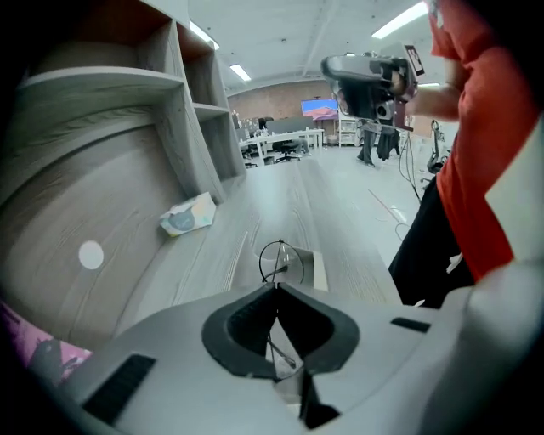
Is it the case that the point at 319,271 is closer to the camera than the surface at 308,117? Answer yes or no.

yes

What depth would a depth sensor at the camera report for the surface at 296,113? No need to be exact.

3.23 metres

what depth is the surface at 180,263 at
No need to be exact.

0.21 metres

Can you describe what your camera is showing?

My gripper is over a pale wooden desk with shelves on the left, a small box-like packet and a black cable on it, while a person in a red shirt stands on the right holding a dark device in a bright office-like room.

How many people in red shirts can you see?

I can see one person in a red shirt.

